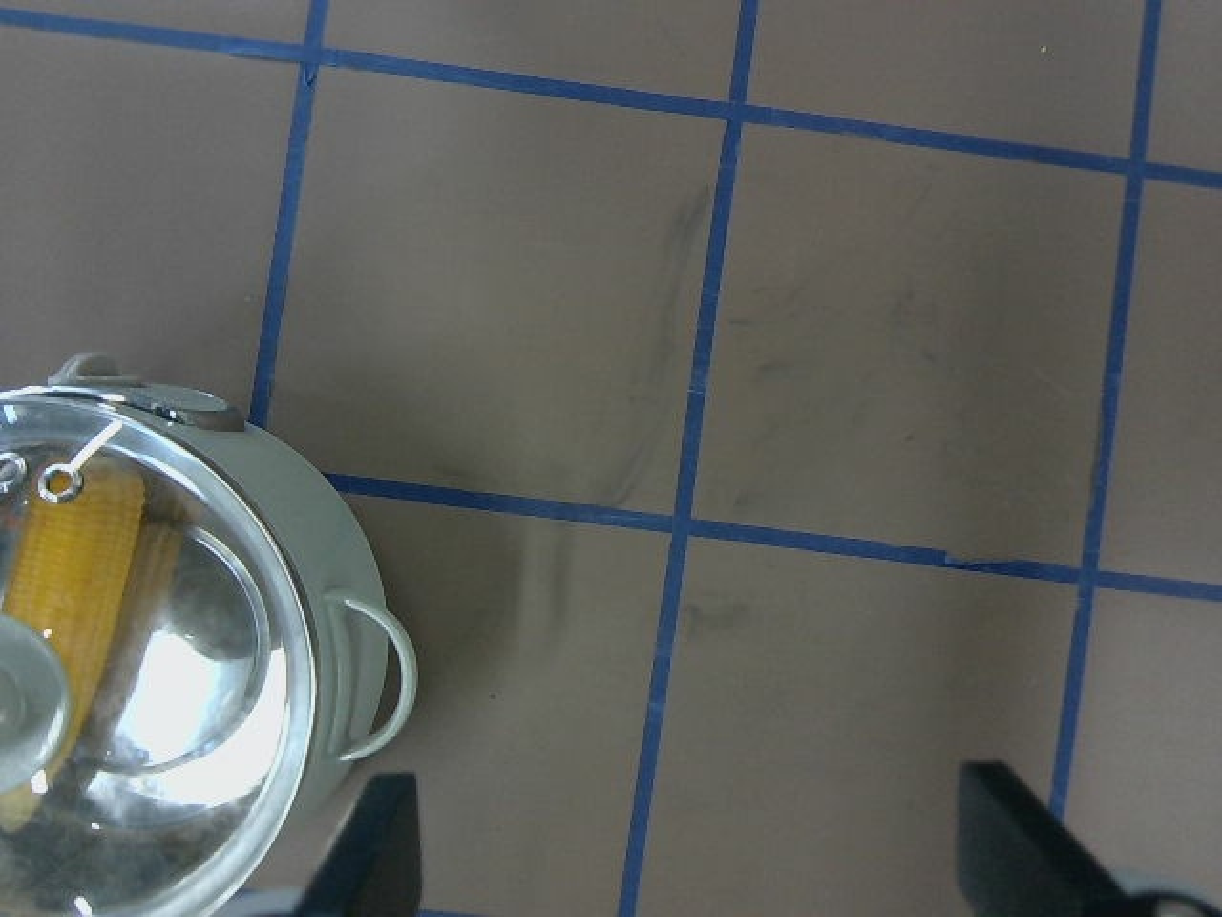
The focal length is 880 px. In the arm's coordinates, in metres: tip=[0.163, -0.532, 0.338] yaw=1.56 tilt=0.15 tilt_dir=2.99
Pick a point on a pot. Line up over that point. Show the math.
Pot: pixel (197, 625)
Spot straight below the gripper: (627, 595)
Gap right in the picture ~ -0.222 m
Gap up in the picture ~ -0.007 m
Picture right, in the arm's axes = (cos(yaw), sin(yaw)) = (cos(1.56), sin(1.56)) = (0.011, 1.000)
Picture up, in the arm's axes = (-sin(yaw), cos(yaw)) = (-1.000, 0.011)
Move = gap right * picture right + gap up * picture up = -0.222 * (0.011, 1.000) + (-0.007) * (-1.000, 0.011) = (0.005, -0.222) m
Target = tip + move = (0.163, -0.532) + (0.005, -0.222) = (0.168, -0.754) m
Length of the move = sqrt(0.005**2 + (-0.222)**2) = 0.222 m
Lined up already (within 0.02 m)? 0.222 >= 0.02, so no
